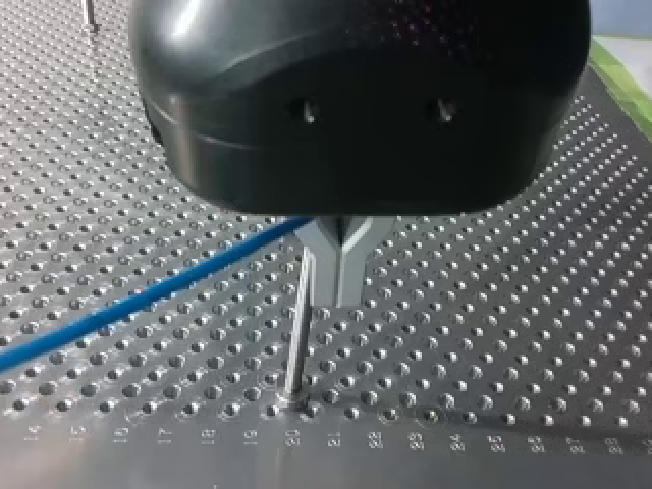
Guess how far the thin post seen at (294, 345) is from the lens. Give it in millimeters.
~285 millimeters.
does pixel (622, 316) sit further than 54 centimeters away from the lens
No.
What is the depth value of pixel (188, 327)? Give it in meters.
~0.339 meters.
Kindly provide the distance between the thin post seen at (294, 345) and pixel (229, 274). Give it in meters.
~0.106 meters.
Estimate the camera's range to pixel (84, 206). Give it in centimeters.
~41.4 centimeters.
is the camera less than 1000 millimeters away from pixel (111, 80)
Yes.
